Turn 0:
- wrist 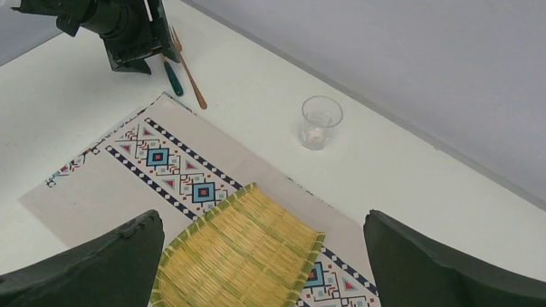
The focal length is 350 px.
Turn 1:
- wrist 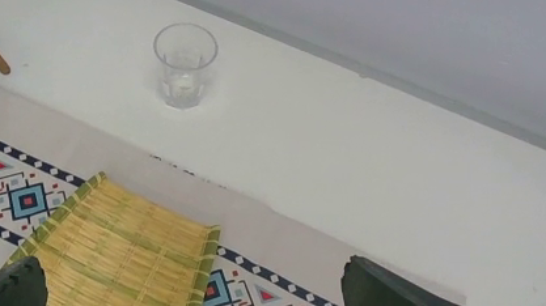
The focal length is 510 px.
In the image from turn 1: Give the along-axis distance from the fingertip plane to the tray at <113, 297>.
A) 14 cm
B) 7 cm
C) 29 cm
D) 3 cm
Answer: A)
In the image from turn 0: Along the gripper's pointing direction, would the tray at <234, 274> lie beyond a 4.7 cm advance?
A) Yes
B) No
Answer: A)
